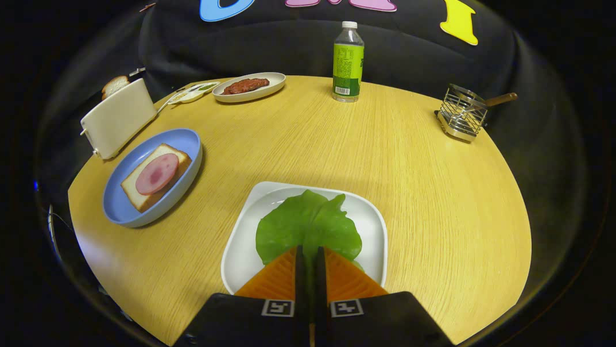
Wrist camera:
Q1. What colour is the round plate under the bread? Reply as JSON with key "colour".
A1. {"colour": "blue"}

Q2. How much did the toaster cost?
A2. Can't tell from the photo

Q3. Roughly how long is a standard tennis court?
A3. About 24 metres

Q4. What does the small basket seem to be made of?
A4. Metal wire

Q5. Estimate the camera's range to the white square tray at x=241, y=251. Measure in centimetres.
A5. 15.6

